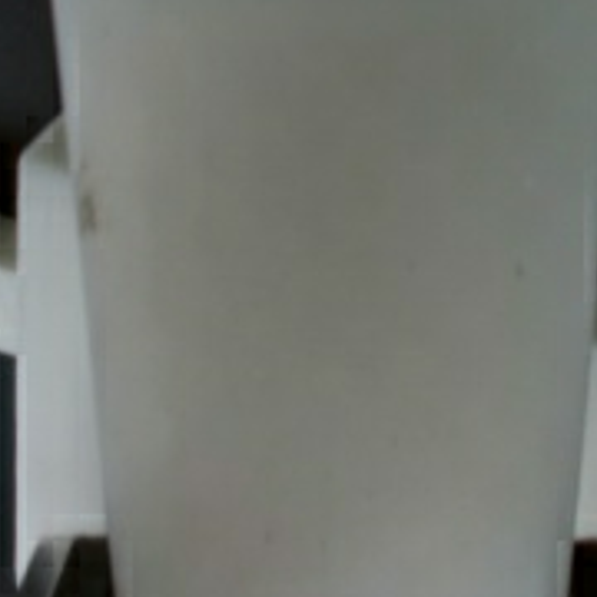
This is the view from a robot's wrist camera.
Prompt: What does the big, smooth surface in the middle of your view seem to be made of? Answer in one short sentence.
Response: It looks like it could be plastic or painted metal.

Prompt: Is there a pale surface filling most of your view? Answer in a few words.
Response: Yes, there is.

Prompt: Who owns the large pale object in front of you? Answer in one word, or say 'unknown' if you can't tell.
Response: Unknown

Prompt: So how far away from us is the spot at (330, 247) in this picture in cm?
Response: about 6.3 centimetres

